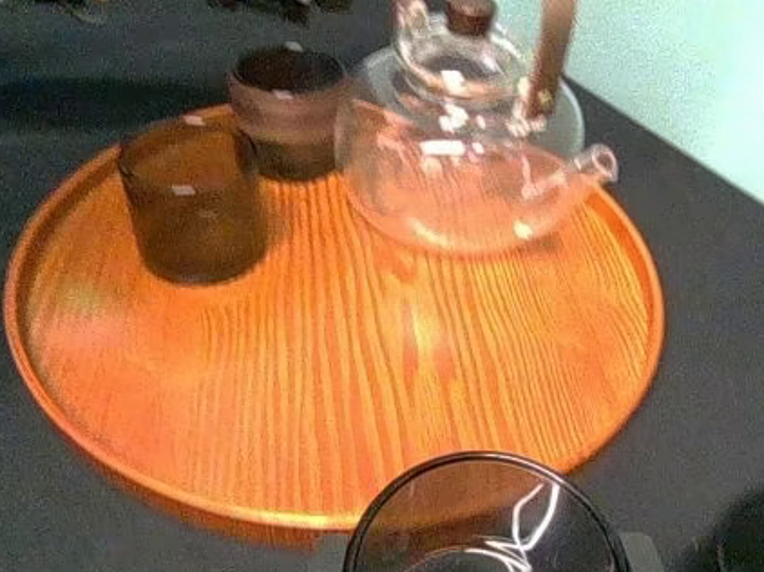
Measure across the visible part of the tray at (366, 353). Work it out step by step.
Actual span: about 29.6 cm
Opposite edges: (4, 321), (650, 380)
Span in the image = sqrt((650 - 4)^2 + (380 - 321)^2) = 649 px
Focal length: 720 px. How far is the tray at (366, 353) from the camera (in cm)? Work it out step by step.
Depth = focal length * actual span / span in the image = 720 * 29.6 / 649 = 32.8 cm
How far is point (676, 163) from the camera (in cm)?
51.9
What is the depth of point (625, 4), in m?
0.541
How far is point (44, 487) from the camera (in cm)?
28.0
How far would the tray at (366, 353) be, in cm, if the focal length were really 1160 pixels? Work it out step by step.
Depth = focal length * actual span / span in the image = 1160 * 29.6 / 649 = 52.9 cm
